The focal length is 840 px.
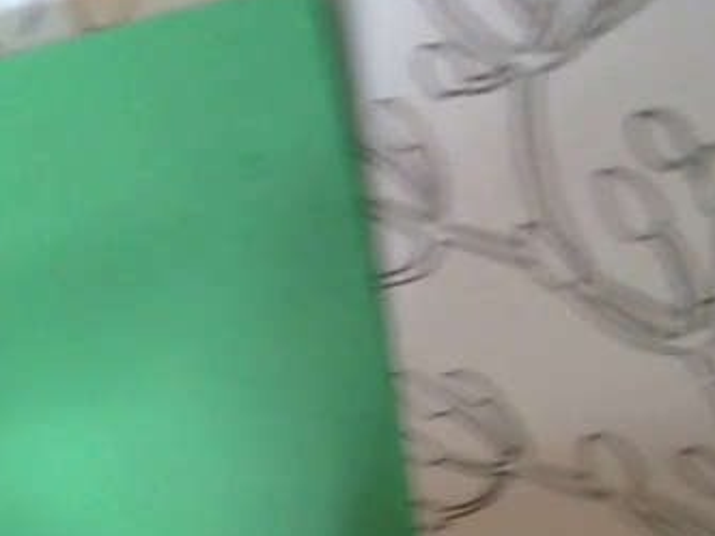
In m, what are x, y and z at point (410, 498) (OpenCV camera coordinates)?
(0.005, 0.022, 0.078)

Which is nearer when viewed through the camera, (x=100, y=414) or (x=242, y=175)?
(x=242, y=175)

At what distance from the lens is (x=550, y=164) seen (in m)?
0.06

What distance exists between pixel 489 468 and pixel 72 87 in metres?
0.06

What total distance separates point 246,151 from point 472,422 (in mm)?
31

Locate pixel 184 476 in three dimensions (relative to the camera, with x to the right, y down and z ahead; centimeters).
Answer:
(-2.0, 2.4, 9.2)

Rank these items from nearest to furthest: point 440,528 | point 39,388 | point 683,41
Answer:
1. point 683,41
2. point 440,528
3. point 39,388

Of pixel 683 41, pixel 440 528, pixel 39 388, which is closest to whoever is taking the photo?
pixel 683 41

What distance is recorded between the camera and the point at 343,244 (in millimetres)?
74

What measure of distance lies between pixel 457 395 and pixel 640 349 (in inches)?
0.65

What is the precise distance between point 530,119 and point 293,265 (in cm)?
2.5

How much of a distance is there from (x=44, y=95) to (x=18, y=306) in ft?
0.09

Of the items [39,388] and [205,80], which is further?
[39,388]

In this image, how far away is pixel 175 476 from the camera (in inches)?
3.67

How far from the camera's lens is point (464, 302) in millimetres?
70

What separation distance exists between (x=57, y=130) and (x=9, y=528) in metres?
0.06

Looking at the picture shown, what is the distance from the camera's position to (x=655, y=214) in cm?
6.0

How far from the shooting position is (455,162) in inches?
2.66

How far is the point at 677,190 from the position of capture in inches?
2.33

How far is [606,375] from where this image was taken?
0.07 m

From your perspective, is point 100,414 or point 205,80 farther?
point 100,414

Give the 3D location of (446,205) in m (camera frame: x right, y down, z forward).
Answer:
(0.007, -0.005, 0.069)

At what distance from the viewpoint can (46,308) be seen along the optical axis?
0.318 feet
